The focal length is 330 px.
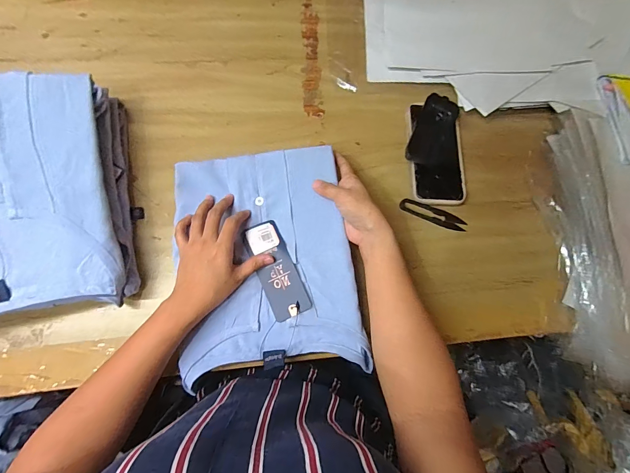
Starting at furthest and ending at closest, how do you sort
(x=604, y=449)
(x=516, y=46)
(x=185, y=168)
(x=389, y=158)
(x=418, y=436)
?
(x=604, y=449) → (x=516, y=46) → (x=389, y=158) → (x=185, y=168) → (x=418, y=436)

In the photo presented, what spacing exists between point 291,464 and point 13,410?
47.4 cm

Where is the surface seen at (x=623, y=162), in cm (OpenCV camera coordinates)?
(42.6, -10.3, 44.9)

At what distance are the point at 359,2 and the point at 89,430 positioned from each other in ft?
2.197

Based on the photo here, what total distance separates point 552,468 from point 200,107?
111.9 cm

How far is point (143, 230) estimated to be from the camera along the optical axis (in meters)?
0.419

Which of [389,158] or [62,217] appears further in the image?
[389,158]

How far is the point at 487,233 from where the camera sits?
0.468m

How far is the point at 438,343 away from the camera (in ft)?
1.068

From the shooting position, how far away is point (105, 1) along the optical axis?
0.485 m

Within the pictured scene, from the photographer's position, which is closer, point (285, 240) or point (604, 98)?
point (285, 240)

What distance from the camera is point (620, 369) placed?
0.414 m

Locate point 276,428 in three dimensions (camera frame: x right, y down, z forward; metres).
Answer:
(-0.032, 0.162, 0.275)

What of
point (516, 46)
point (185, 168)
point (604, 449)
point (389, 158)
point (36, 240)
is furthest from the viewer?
point (604, 449)

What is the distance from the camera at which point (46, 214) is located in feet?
1.145

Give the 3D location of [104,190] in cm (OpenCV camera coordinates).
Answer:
(-24.2, -5.3, 37.3)

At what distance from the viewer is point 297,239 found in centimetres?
40.1

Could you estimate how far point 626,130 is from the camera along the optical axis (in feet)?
1.521

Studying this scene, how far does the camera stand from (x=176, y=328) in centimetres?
33.9

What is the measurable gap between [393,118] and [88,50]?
17.87 inches

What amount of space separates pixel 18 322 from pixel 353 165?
459 mm

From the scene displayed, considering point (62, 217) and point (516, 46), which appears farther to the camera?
point (516, 46)

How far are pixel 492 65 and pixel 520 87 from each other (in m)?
0.058
